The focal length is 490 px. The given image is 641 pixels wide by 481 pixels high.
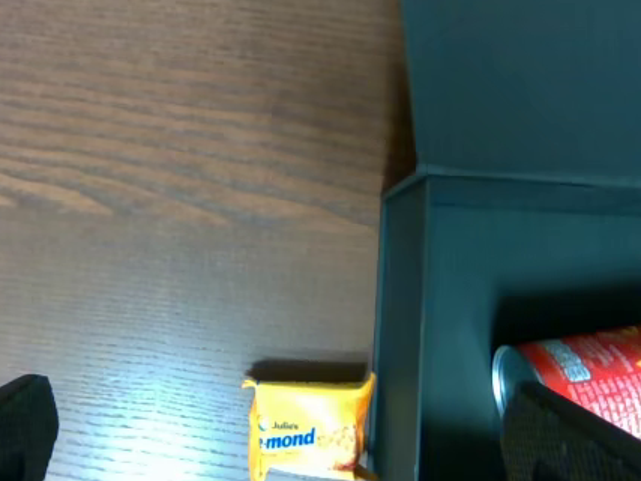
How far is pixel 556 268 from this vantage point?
30.6 centimetres

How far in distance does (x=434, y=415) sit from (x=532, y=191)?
0.461ft

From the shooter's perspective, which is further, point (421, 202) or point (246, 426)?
point (246, 426)

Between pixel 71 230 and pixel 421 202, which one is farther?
pixel 71 230

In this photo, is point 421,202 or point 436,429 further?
point 436,429

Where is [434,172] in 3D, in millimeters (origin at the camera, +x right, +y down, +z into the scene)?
(50, -30, 221)

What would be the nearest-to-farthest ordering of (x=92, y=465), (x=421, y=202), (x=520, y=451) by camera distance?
1. (x=520, y=451)
2. (x=421, y=202)
3. (x=92, y=465)

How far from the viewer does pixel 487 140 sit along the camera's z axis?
9.04 inches

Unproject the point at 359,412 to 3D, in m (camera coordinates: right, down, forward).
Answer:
(0.020, 0.094, 0.271)

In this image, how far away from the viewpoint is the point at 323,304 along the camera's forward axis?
295 mm

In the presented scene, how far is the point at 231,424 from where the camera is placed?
0.29m

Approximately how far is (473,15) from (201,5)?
0.527 ft

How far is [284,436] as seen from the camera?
0.26 meters

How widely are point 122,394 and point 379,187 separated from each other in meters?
0.20

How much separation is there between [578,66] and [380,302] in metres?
0.16

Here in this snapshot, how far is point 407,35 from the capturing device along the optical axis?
0.848 feet

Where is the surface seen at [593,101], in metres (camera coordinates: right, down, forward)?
(0.131, -0.067, 0.245)

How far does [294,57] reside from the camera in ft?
0.98

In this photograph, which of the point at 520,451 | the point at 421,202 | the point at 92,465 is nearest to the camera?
the point at 520,451

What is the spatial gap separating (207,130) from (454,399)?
21.8cm

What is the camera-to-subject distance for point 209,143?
29.3 cm

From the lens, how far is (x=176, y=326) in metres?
0.29

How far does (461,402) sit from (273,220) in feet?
0.51
